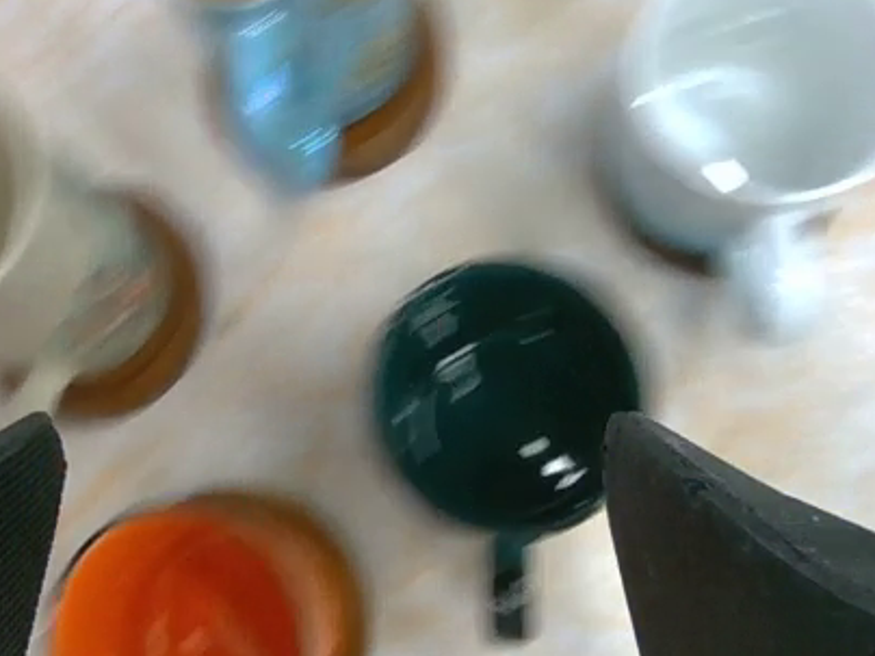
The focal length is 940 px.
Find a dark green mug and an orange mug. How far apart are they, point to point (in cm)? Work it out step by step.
Dark green mug: pixel (503, 366), depth ≈ 30.7 cm
Orange mug: pixel (211, 615), depth ≈ 37.3 cm
Difference in the image plane ≈ 14.6 cm
Depth difference = 37.3 − 30.7 = 6.6 cm
Distance = √(difference in the image plane² + depth difference²) = √(14.6² + 6.6²) = 16.0 cm
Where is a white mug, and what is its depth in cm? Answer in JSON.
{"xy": [778, 68], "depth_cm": 35.4}
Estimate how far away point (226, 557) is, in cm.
36.6
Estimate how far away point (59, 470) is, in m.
0.15
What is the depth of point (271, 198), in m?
0.42
